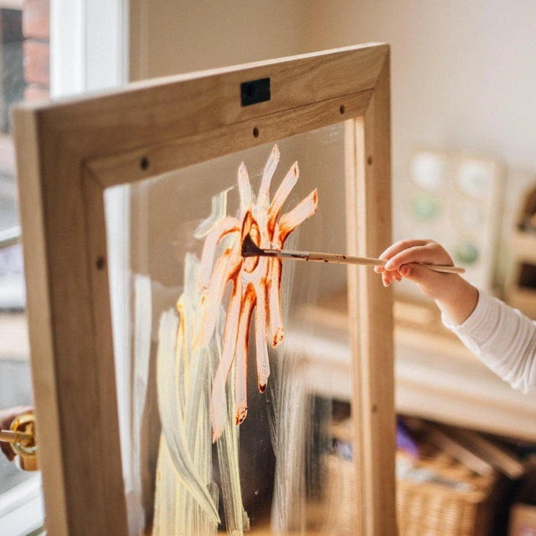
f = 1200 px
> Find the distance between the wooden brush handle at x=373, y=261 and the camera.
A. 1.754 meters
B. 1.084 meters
B
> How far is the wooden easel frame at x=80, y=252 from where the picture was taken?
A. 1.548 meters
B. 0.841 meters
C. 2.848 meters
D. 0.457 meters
B
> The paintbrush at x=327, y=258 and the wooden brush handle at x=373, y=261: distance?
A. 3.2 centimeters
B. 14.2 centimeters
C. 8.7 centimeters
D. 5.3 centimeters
D
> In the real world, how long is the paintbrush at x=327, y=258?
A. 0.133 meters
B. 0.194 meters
B
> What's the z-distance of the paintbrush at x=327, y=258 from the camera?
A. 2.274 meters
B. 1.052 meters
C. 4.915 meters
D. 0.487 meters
B
